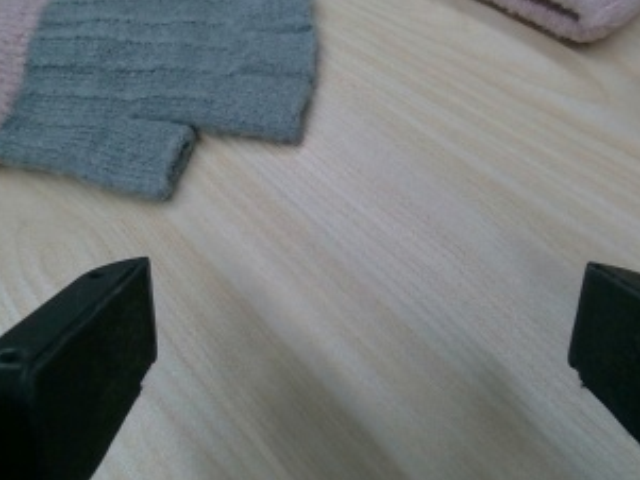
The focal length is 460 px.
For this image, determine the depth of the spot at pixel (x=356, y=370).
Maybe 12.4 centimeters.
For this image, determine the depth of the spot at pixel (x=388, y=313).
Maybe 13.0 centimeters.
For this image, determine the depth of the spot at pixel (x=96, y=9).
Maybe 18.3 centimeters.
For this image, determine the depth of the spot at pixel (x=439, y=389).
Maybe 12.0 centimeters.
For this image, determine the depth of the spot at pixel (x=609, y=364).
Maybe 8.0 centimeters.
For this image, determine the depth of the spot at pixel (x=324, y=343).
Maybe 12.8 centimeters.
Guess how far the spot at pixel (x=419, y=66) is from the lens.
Estimated at 16.7 centimeters.
